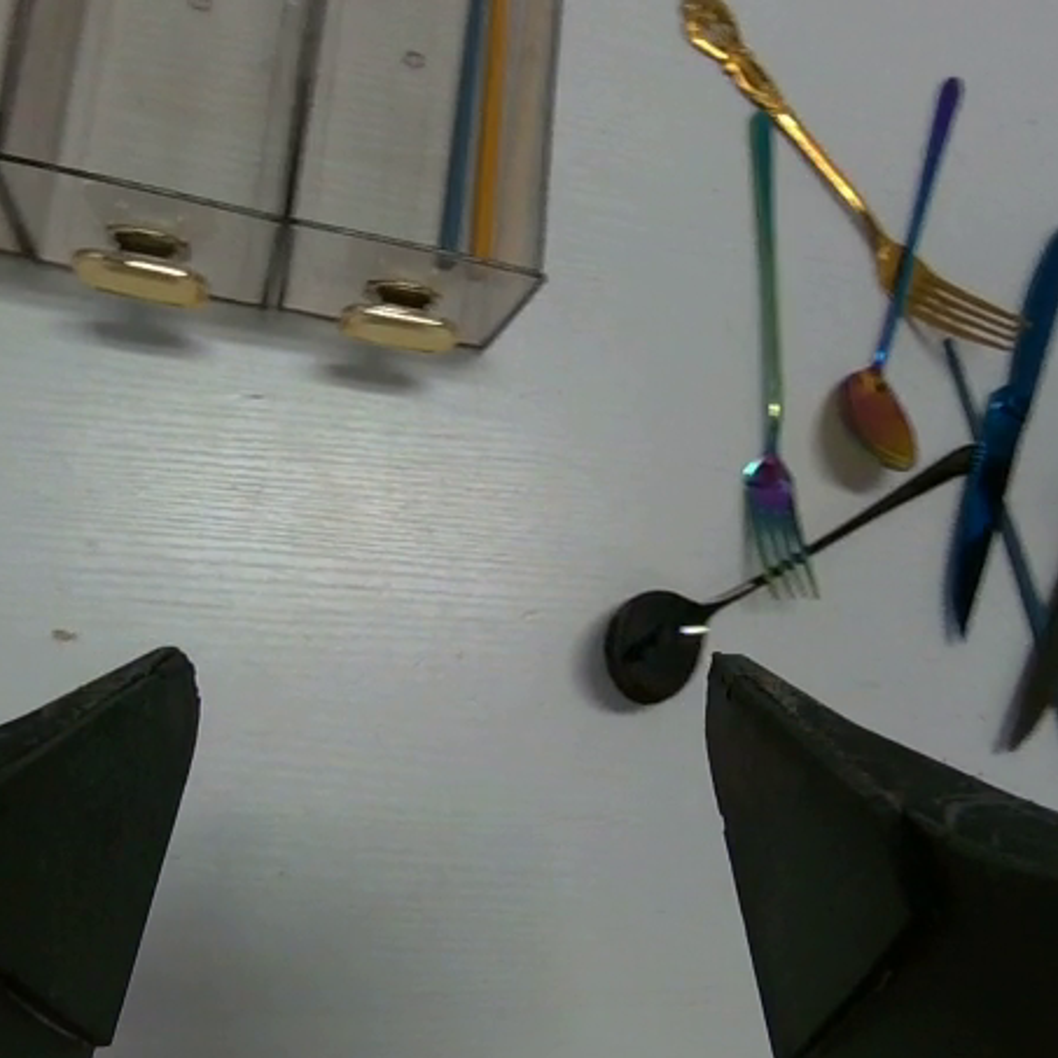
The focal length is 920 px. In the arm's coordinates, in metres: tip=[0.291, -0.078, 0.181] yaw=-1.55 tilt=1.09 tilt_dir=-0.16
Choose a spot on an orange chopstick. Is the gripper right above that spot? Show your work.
Orange chopstick: at (486, 120)
Where the gripper would land: (300, 699)
Gap right in the picture ~ 0.061 m
Gap up in the picture ~ 0.221 m
Picture right, in the arm's axes = (cos(yaw), sin(yaw)) = (cos(-1.55), sin(-1.55)) = (0.021, -1.000)
Picture up, in the arm's axes = (-sin(yaw), cos(yaw)) = (1.000, 0.021)
Move = gap right * picture right + gap up * picture up = 0.061 * (0.021, -1.000) + 0.221 * (1.000, 0.021) = (0.222, -0.056) m
Target = tip + move = (0.291, -0.078) + (0.222, -0.056) = (0.513, -0.134) m
Length of the move = sqrt(0.222**2 + (-0.056)**2) = 0.229 m
Lined up (within 0.02 m)? 0.229 >= 0.02, so no
